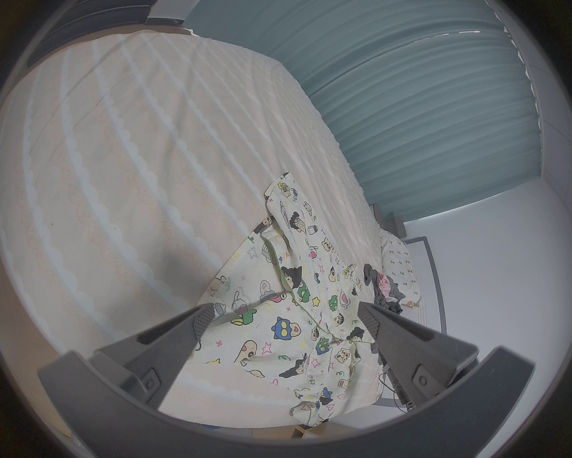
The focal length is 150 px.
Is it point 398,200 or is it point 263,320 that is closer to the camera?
point 263,320

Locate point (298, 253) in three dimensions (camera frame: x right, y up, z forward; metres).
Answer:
(0.026, -0.046, 0.287)

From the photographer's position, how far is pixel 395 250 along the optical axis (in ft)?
3.80

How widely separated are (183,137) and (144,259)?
19.7 cm

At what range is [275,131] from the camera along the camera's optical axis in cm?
41.4

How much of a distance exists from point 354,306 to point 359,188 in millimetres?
941

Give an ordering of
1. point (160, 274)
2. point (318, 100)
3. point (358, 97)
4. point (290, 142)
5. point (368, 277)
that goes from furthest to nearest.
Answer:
1. point (318, 100)
2. point (358, 97)
3. point (368, 277)
4. point (290, 142)
5. point (160, 274)

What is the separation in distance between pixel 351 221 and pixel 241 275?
0.62m

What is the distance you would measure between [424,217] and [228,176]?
2087 millimetres

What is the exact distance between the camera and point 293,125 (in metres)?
0.53

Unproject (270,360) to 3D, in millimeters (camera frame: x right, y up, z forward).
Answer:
(-22, -209, 199)

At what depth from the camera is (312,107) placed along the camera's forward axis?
856mm

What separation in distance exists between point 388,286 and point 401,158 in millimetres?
1155

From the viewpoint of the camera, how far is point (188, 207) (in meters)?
0.19

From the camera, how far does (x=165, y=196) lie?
0.17 meters

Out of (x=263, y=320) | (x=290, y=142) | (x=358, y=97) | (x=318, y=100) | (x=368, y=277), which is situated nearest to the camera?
(x=263, y=320)

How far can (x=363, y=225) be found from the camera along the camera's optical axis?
911 millimetres

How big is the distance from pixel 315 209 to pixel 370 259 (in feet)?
1.90

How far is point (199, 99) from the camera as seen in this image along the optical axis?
0.24 meters

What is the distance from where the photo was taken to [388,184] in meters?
1.37

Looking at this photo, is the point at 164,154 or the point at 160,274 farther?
the point at 164,154

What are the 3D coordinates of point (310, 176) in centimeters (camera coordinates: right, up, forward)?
(8.9, 17.7, 50.3)
